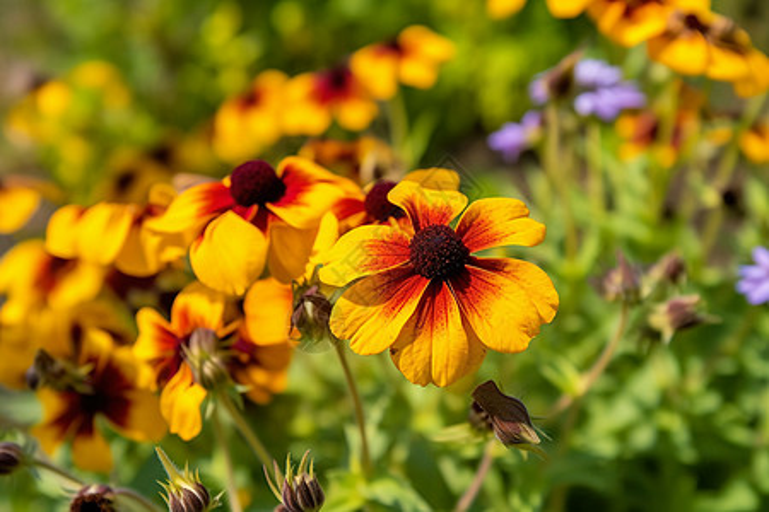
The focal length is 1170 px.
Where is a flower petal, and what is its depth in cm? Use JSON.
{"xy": [504, 301], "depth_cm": 27.7}
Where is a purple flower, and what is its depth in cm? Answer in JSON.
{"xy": [609, 101], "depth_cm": 45.8}
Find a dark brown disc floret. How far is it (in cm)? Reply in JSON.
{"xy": [438, 253], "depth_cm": 28.1}
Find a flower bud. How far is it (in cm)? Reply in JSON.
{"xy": [503, 415], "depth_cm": 28.0}
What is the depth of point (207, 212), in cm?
31.3
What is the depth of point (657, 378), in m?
0.436
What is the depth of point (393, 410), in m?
0.401
